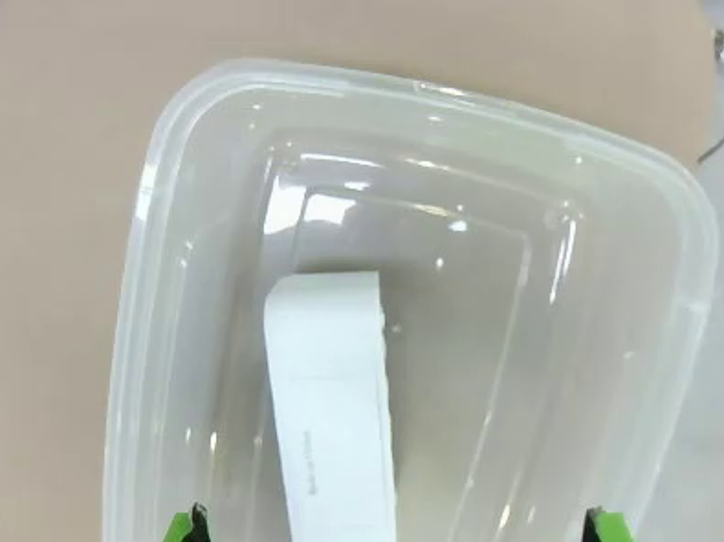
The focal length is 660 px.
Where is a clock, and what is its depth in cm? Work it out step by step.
Location: (332, 422)
Endpoints: (275, 427), (389, 420)
Size in the image = sqrt((389 - 275)^2 + (427 - 420)^2) = 114 px
True size ≈ 4.7 cm
Distance = focal length * true size / size in the image = 660 * 4.7 / 114 = 27.2 cm
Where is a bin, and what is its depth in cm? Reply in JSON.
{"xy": [415, 90], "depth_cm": 20.5}
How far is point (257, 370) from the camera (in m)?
0.340
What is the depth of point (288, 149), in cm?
30.2
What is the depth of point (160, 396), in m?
0.268
